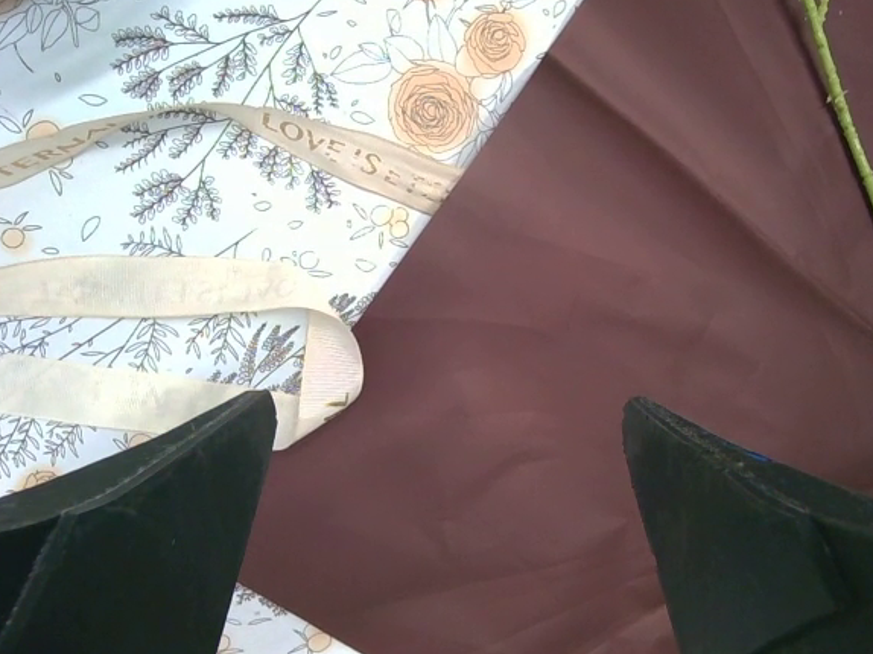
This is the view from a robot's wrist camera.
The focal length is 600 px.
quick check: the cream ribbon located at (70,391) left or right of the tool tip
Left
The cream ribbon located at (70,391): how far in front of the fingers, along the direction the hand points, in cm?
Roughly 5.6 centimetres
